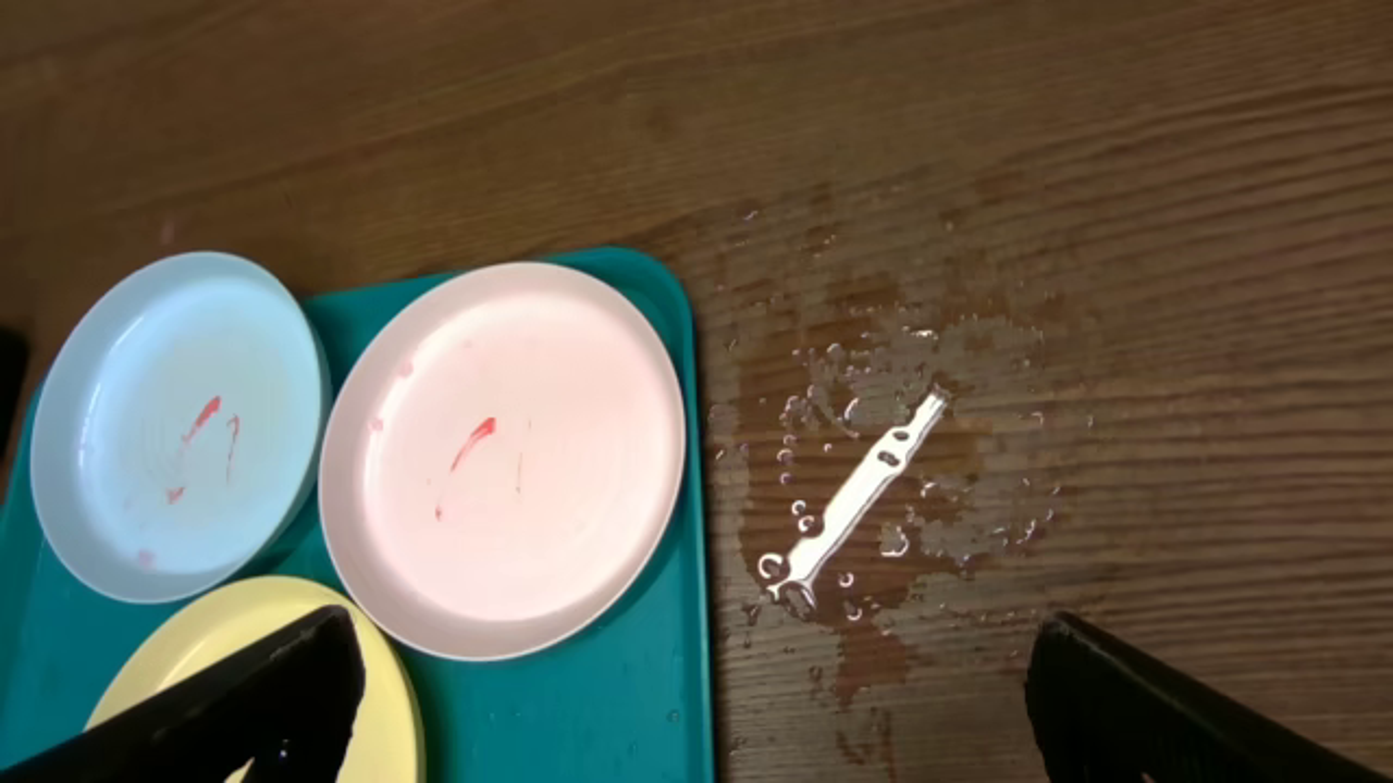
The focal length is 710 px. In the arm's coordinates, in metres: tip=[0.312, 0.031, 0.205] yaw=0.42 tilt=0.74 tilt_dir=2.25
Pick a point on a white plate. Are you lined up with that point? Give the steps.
White plate: at (506, 438)
Going straight down, the gripper lands at: (810, 610)
Offset right in the picture ≈ -0.143 m
Offset up in the picture ≈ 0.079 m
Picture right, in the arm's axes = (cos(yaw), sin(yaw)) = (cos(0.42), sin(0.42)) = (0.913, 0.408)
Picture up, in the arm's axes = (-sin(yaw), cos(yaw)) = (-0.408, 0.913)
Move = offset right × picture right + offset up × picture up = -0.143 × (0.913, 0.408) + 0.079 × (-0.408, 0.913) = (-0.163, 0.014) m
New position = tip + move = (0.312, 0.031) + (-0.163, 0.014) = (0.149, 0.045) m
Distance to move = √((-0.163)² + 0.014²) = 0.164 m
Lined up (within 0.02 m)? 0.164 ≥ 0.02, so no
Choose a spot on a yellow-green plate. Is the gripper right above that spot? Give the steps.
Yellow-green plate: at (244, 610)
Going straight down, the gripper lands at: (810, 610)
Offset right in the picture ≈ -0.274 m
Offset up in the picture ≈ -0.003 m
Picture right, in the arm's axes = (cos(yaw), sin(yaw)) = (cos(0.42), sin(0.42)) = (0.913, 0.408)
Picture up, in the arm's axes = (-sin(yaw), cos(yaw)) = (-0.408, 0.913)
Move = offset right × picture right + offset up × picture up = -0.274 × (0.913, 0.408) + (-0.003) × (-0.408, 0.913) = (-0.249, -0.115) m
New position = tip + move = (0.312, 0.031) + (-0.249, -0.115) = (0.063, -0.084) m
Distance to move = √((-0.249)² + (-0.115)²) = 0.274 m
Lined up (within 0.02 m)? 0.274 ≥ 0.02, so no
